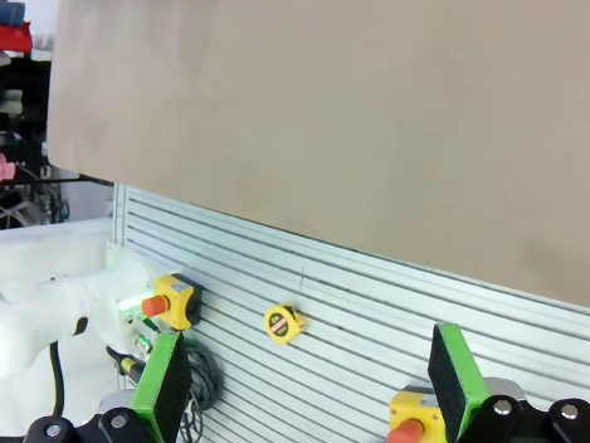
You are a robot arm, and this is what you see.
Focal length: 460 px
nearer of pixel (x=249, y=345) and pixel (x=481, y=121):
Pixel (x=481, y=121)
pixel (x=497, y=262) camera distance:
38.5 cm
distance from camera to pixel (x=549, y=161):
34.6 cm
